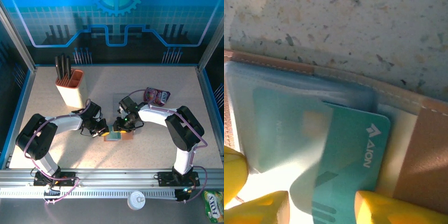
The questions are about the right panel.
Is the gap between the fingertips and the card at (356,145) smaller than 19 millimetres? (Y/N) N.
